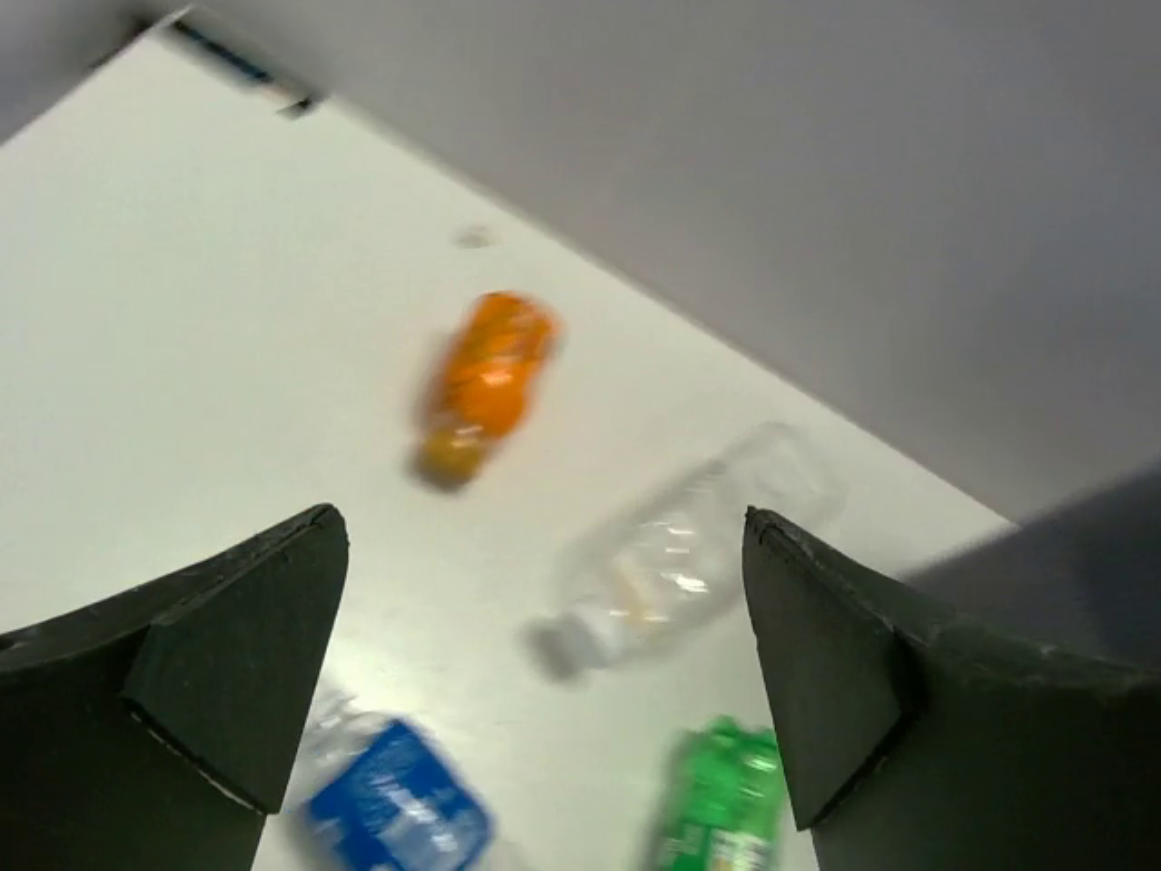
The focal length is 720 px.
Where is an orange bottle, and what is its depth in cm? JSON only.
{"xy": [501, 349], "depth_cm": 44.2}
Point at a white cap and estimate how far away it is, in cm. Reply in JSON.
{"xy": [590, 634], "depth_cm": 40.1}
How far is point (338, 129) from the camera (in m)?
0.548
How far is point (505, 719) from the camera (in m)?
0.410
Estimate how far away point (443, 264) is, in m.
0.539
